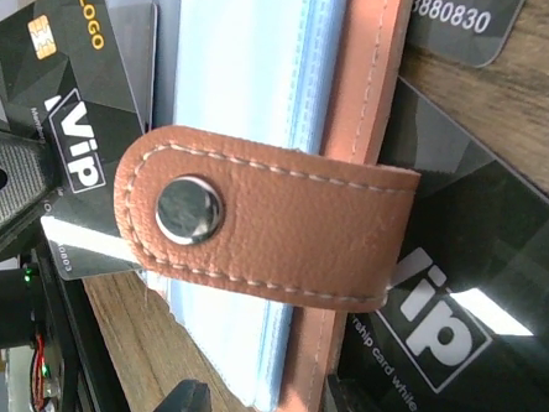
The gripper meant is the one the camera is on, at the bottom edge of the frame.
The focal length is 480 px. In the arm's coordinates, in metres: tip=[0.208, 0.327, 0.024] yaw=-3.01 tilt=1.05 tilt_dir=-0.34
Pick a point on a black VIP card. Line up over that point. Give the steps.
Black VIP card: at (55, 60)
Where the gripper would land: (305, 398)
Offset right in the picture ≈ -0.078 m
Offset up in the picture ≈ 0.085 m
Picture right, in the arm's axes = (cos(yaw), sin(yaw)) = (cos(-3.01), sin(-3.01)) = (-0.991, -0.131)
Picture up, in the arm's axes = (-sin(yaw), cos(yaw)) = (0.131, -0.991)
Move = offset right × picture right + offset up × picture up = -0.078 × (-0.991, -0.131) + 0.085 × (0.131, -0.991) = (0.088, -0.074) m
Goal = tip + move = (0.208, 0.327) + (0.088, -0.074) = (0.296, 0.253) m
Distance to move = √(0.088² + (-0.074)²) = 0.115 m
Lined up before moving (within 0.02 m)? 0.115 ≥ 0.02, so no
